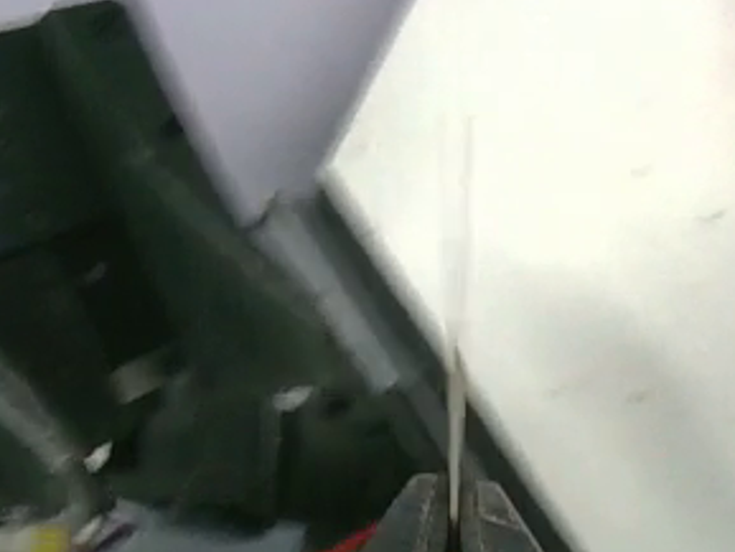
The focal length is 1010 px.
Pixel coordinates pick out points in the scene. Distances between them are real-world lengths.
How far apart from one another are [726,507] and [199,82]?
1.633ft

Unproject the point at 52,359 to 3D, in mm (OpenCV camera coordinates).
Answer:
(-74, 20, 246)

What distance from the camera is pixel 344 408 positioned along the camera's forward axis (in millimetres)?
534

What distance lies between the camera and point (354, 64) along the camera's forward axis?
751 mm

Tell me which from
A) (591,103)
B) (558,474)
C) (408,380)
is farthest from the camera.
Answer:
(408,380)

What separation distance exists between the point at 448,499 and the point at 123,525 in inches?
30.18

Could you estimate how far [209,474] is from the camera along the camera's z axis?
1.494ft

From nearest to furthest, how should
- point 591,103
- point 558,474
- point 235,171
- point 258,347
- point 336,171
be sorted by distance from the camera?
point 258,347, point 558,474, point 591,103, point 336,171, point 235,171

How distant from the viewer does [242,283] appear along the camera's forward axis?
0.209 meters

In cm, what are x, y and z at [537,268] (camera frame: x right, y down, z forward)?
(8.4, -0.4, 48.8)

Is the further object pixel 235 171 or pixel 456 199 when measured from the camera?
pixel 235 171

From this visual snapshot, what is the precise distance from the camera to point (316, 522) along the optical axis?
0.519 meters

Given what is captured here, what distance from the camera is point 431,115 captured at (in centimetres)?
61.7

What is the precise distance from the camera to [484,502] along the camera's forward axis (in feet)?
0.420

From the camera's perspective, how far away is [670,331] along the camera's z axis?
0.401m

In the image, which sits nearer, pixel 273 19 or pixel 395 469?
pixel 395 469

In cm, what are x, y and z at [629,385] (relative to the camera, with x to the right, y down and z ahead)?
(11.1, 4.6, 41.2)

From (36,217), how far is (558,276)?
280 millimetres

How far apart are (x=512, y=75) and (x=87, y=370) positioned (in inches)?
14.26

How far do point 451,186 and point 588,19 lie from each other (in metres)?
0.122

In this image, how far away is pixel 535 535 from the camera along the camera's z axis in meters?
0.436

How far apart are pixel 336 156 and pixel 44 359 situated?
1.583 feet

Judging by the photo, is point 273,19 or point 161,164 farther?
point 273,19
